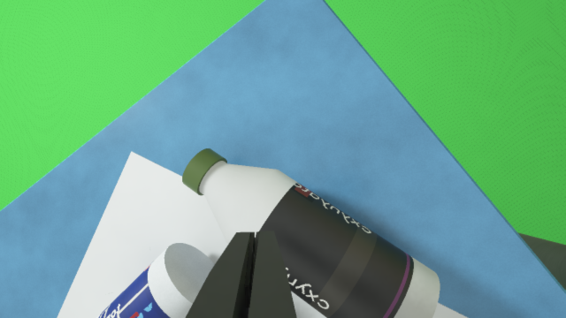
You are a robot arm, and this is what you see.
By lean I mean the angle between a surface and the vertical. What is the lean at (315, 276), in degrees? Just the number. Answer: 78
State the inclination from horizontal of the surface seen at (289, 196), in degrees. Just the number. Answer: 47
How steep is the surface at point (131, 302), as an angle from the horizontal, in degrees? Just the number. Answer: 29
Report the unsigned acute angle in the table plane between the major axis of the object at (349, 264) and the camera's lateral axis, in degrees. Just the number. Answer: 33
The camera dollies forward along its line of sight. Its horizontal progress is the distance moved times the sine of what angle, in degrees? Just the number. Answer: 12
